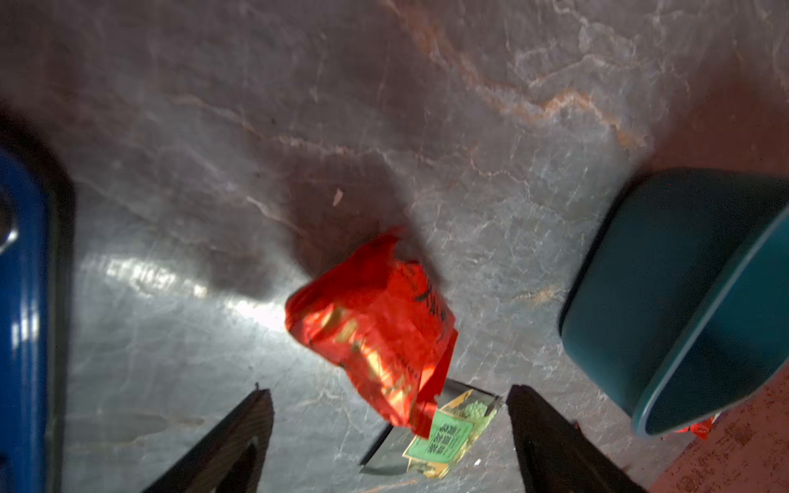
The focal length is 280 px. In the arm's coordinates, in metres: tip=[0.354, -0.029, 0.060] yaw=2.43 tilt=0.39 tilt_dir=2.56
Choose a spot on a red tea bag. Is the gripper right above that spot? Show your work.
Red tea bag: at (375, 325)
Going straight down, the gripper lands at: (386, 387)
Gap right in the image: about -0.002 m
Gap up in the image: about 0.024 m
Image right, in the arm's axes = (cos(yaw), sin(yaw)) = (cos(2.43), sin(2.43)) = (-0.757, 0.653)
Image up, in the arm's axes = (-sin(yaw), cos(yaw)) = (-0.653, -0.757)
Move = gap right * image right + gap up * image up = -0.002 * (-0.757, 0.653) + 0.024 * (-0.653, -0.757) = (-0.014, -0.019) m
Goal = tip + move = (0.354, -0.029) + (-0.014, -0.019) = (0.340, -0.048) m
Distance to move = sqrt((-0.014)^2 + (-0.019)^2) = 0.024 m
Lined up (within 0.02 m)? 0.024 >= 0.02, so no
